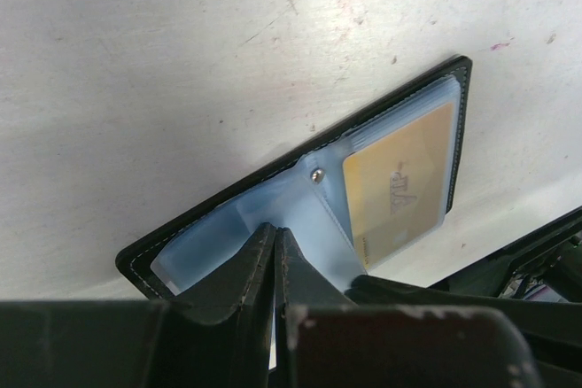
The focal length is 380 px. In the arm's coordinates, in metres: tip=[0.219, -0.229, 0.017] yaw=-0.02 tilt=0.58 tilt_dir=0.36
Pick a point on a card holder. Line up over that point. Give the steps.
Card holder: at (291, 196)
Where the gripper would land: (262, 217)
Gap right in the image ≈ 0.011 m
Gap up in the image ≈ 0.010 m
Image right, in the arm's axes = (cos(yaw), sin(yaw)) = (cos(-0.02), sin(-0.02)) = (1.000, -0.020)
Image up, in the arm's axes = (-sin(yaw), cos(yaw)) = (0.020, 1.000)
Move = gap right × image right + gap up × image up = 0.011 × (1.000, -0.020) + 0.010 × (0.020, 1.000) = (0.011, 0.010) m
Goal = tip + move = (0.219, -0.229) + (0.011, 0.010) = (0.230, -0.219) m
Length of the move = √(0.011² + 0.010²) = 0.015 m
Already lined up (within 0.02 m)? 0.015 < 0.02, so yes
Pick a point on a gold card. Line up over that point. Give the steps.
Gold card: at (393, 172)
Where the gripper would land: (262, 217)
Gap right in the image ≈ 0.057 m
Gap up in the image ≈ 0.010 m
Image right, in the arm's axes = (cos(yaw), sin(yaw)) = (cos(-0.02), sin(-0.02)) = (1.000, -0.020)
Image up, in the arm's axes = (-sin(yaw), cos(yaw)) = (0.020, 1.000)
Move = gap right × image right + gap up × image up = 0.057 × (1.000, -0.020) + 0.010 × (0.020, 1.000) = (0.057, 0.009) m
Goal = tip + move = (0.219, -0.229) + (0.057, 0.009) = (0.276, -0.220) m
Length of the move = √(0.057² + 0.009²) = 0.058 m
Already lined up (within 0.02 m)? 0.058 ≥ 0.02, so no
